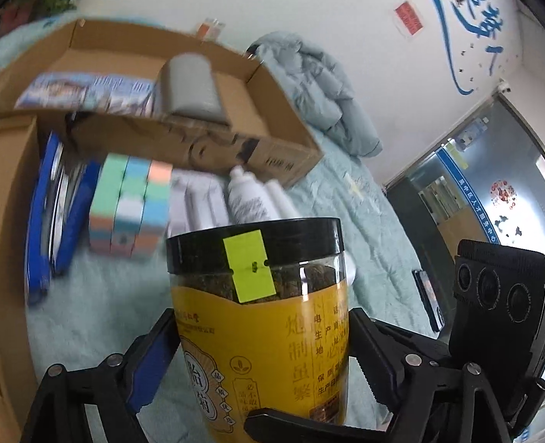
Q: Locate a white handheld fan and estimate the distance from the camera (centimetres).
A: Not in this picture
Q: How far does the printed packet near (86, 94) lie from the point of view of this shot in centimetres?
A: About 19.0 centimetres
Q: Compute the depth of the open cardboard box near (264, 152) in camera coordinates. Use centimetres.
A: About 29.0 centimetres
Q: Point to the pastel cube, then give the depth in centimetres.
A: (129, 206), 14.8 centimetres
